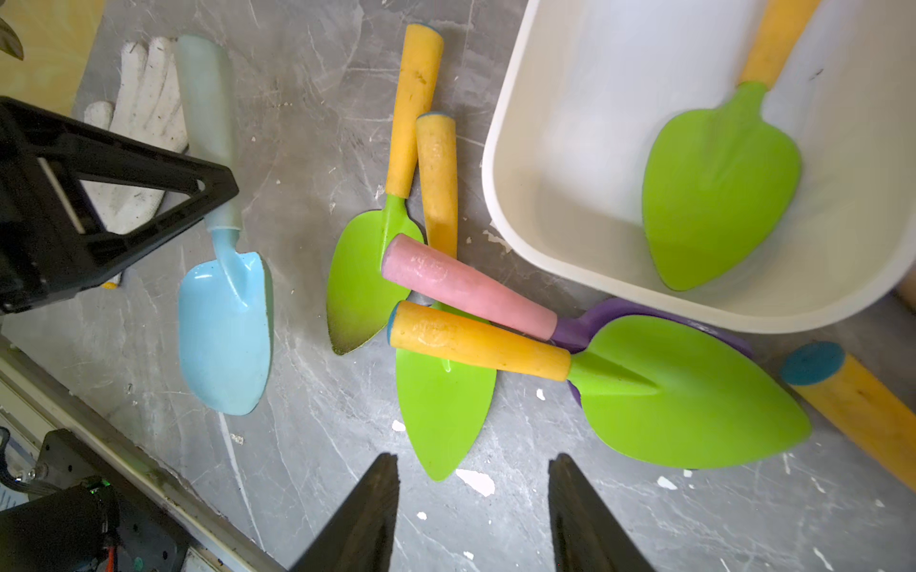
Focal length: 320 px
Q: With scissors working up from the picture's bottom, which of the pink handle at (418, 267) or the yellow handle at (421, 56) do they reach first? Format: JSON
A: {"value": "the pink handle"}
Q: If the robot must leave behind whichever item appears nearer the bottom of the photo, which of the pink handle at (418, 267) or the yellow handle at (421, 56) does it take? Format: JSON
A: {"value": "the yellow handle"}
